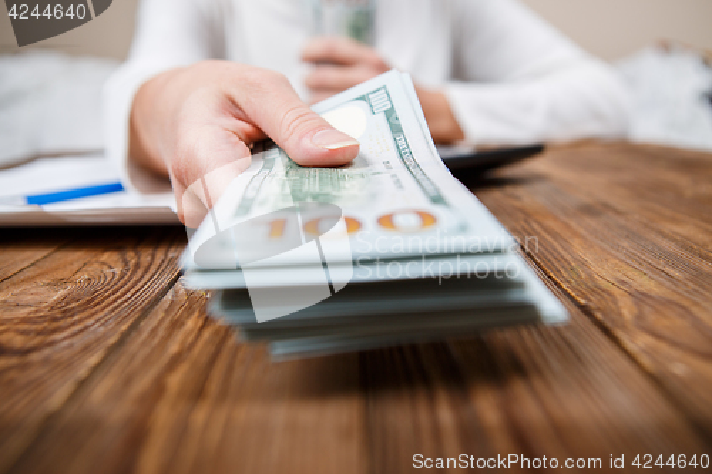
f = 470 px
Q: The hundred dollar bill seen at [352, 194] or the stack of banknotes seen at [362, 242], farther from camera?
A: My answer is the hundred dollar bill.
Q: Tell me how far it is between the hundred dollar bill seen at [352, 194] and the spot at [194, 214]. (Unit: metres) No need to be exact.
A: I get 0.06 m.
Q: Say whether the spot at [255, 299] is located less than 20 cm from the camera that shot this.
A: Yes.
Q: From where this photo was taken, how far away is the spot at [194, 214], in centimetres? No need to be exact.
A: About 15 cm.
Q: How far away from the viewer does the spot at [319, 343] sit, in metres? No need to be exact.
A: Approximately 0.09 m.
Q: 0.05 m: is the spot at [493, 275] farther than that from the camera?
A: Yes.
